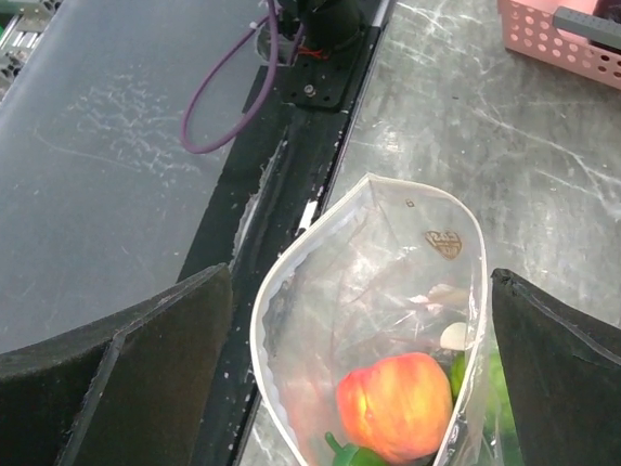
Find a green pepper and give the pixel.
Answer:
(361, 465)

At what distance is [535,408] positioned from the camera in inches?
4.01

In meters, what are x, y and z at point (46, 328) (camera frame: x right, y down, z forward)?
(-0.270, 0.099, 0.528)

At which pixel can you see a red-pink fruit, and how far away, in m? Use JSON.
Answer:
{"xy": [397, 402], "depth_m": 0.299}

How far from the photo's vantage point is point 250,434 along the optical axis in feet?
1.36

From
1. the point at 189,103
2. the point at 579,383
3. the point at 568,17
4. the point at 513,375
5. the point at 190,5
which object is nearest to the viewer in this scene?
the point at 579,383

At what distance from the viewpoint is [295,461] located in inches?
15.49

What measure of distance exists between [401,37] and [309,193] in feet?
0.68

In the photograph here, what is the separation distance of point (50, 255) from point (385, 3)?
0.47m

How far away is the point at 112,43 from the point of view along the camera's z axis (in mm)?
662

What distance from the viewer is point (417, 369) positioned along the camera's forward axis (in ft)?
1.02

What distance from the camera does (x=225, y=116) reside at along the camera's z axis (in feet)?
1.80

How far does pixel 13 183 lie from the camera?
2.062 ft

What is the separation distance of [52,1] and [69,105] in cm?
20.6

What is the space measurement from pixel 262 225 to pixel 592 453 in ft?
1.37

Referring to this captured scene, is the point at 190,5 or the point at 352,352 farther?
the point at 190,5

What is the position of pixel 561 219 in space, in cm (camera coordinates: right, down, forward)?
(21.7, -1.1, 38.0)

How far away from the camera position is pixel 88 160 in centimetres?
59.6

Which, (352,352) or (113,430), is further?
(352,352)
